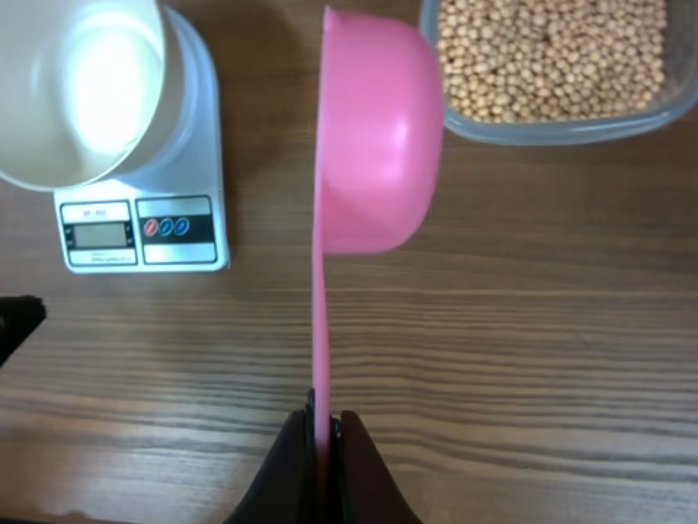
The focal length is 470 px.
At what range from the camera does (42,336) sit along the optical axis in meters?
0.427

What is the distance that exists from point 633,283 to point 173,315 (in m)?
0.363

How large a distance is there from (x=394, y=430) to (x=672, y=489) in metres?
0.204

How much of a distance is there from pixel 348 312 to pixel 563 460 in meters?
0.198

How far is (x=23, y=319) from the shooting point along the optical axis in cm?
28.1

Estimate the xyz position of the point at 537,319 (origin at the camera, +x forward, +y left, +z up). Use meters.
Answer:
(0.359, -0.140, -0.043)

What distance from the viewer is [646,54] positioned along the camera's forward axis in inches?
11.87

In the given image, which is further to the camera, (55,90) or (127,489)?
(127,489)

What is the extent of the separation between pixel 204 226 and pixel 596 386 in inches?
12.72

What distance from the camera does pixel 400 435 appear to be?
0.383 meters

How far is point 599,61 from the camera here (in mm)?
303

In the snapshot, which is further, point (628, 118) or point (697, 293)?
point (697, 293)

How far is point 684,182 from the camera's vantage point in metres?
0.336

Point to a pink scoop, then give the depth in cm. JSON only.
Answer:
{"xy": [377, 139], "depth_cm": 10.7}

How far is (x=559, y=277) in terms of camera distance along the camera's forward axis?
35.4cm

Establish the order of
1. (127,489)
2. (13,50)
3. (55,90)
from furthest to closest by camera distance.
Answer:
1. (127,489)
2. (55,90)
3. (13,50)

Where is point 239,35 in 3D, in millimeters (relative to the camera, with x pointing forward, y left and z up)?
(375, 89, 183)

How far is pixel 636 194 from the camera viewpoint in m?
0.342
